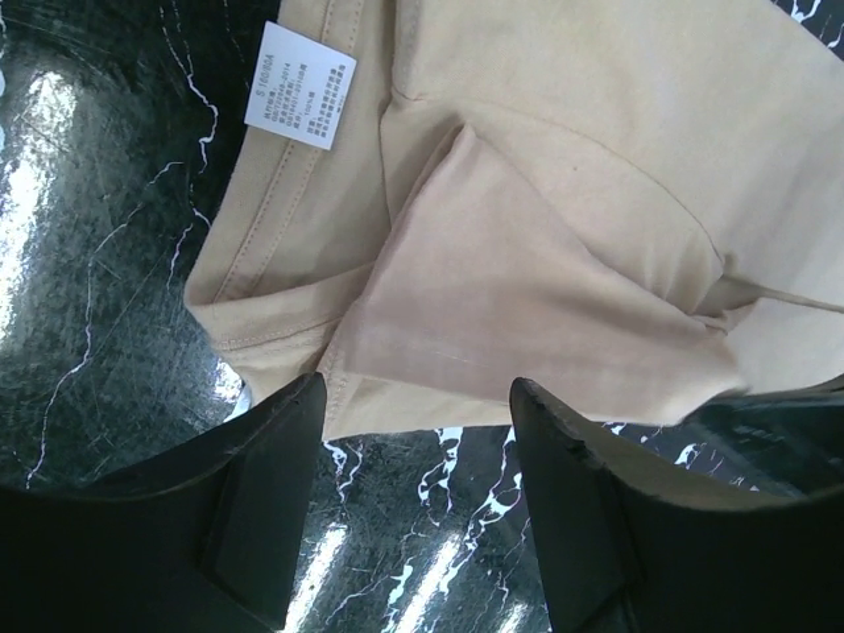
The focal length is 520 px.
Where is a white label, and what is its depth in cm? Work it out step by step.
Position in the image: (303, 78)
Endpoints: (283, 135), (312, 42)
Apparent size = sqrt((312 - 283)^2 + (135 - 42)^2) = 97 px
Actual size: about 3.0 cm
Depth = focal length * actual size / apparent size = 520 * 3.0 / 97 = 16.1 cm
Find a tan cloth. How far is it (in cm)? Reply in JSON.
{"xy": [572, 170], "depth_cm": 22.3}
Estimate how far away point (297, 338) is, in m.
0.190
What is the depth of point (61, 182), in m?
0.154
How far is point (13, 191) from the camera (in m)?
0.150
